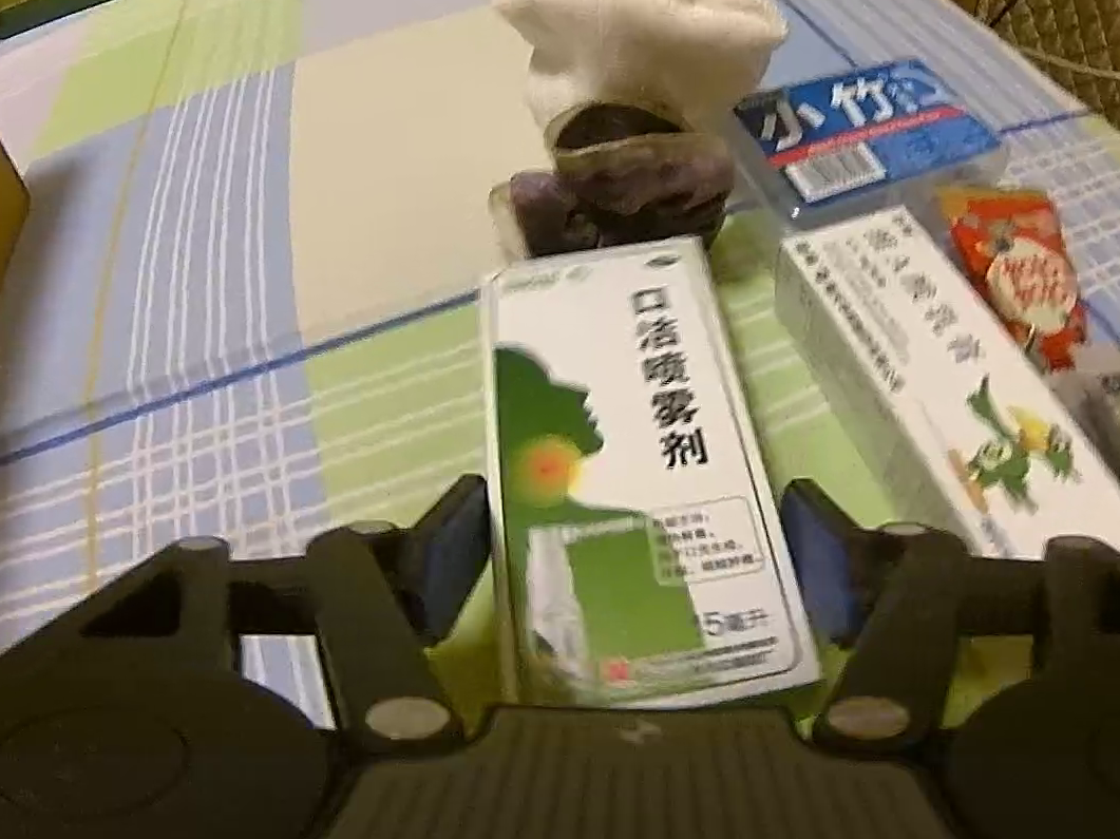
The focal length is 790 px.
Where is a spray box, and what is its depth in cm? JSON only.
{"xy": [646, 466], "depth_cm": 15.2}
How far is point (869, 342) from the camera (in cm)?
18.0
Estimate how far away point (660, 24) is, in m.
0.194
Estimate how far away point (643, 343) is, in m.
0.173
